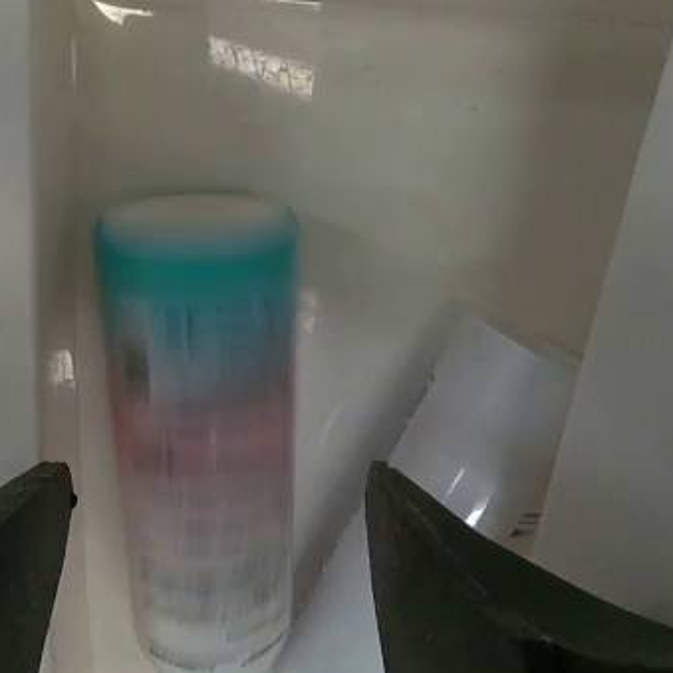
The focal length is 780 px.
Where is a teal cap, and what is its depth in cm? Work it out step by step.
Position in the image: (197, 267)
Opposite edges: (96, 245), (296, 245)
Span in the image = 296 - 96 = 200 px
Actual span: about 4.2 cm
Distance = focal length * actual span / span in the image = 780 * 4.2 / 200 = 16.4 cm
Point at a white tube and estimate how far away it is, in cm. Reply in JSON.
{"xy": [340, 650], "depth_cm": 21.4}
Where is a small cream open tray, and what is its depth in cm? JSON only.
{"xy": [368, 84], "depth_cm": 19.8}
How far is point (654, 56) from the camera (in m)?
0.200
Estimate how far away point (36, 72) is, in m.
0.125
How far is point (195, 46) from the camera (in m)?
0.190
